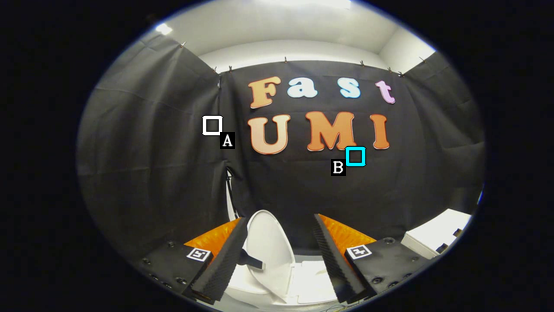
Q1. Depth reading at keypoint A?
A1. about 107.4 centimeters

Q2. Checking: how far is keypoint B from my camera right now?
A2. about 98.0 centimeters

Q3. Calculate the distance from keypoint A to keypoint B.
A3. about 119.5 centimeters

